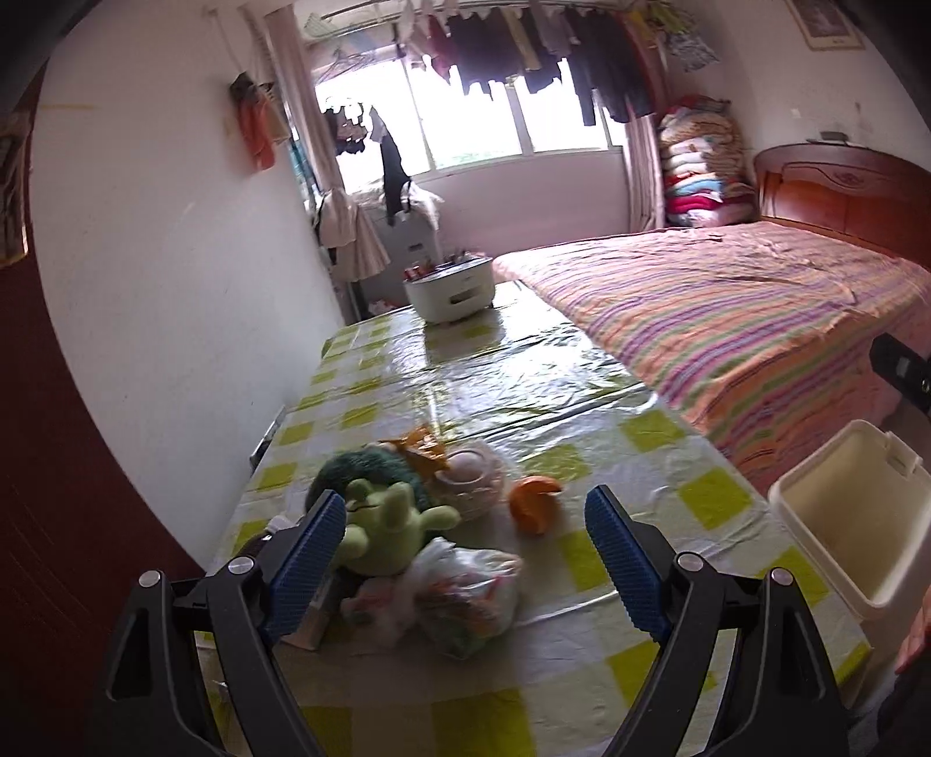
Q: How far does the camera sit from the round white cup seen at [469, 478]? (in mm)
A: 296 mm.
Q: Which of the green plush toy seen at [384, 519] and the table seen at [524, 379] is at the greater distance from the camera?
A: The table.
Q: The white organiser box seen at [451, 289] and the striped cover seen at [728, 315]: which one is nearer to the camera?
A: The striped cover.
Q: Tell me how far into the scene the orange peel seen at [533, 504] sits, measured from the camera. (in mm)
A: 261 mm.
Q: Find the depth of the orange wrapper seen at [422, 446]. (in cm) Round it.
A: 28 cm.
